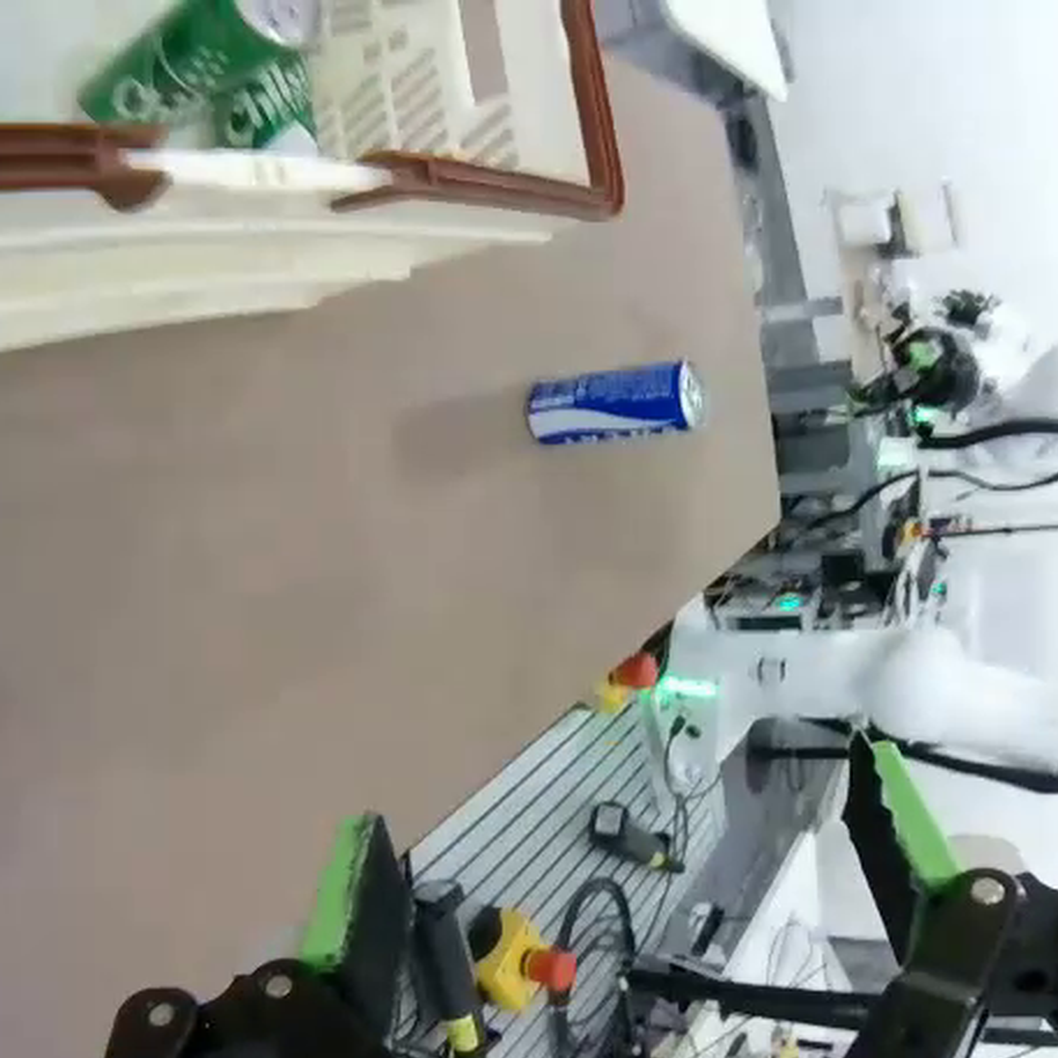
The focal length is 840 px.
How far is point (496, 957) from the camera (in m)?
0.748
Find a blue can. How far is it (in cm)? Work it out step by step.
Pixel: (651, 399)
Opposite edges: (530, 415), (702, 392)
Span in pixels = √((702 − 530)² + (415 − 392)²) = 174 px
Physical span ≈ 13.3 cm
Depth = focal length × physical span / span in pixels = 840 × 13.3 / 174 = 64.2 cm
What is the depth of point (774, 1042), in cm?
120.0
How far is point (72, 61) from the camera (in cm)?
29.8
